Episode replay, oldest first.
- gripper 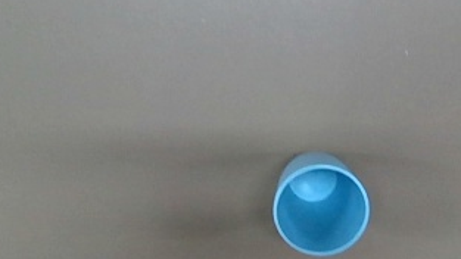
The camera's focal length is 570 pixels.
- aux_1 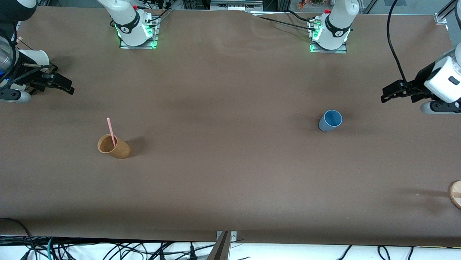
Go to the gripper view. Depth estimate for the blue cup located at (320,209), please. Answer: 21.6 in
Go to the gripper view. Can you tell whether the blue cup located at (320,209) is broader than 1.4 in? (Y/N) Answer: Y
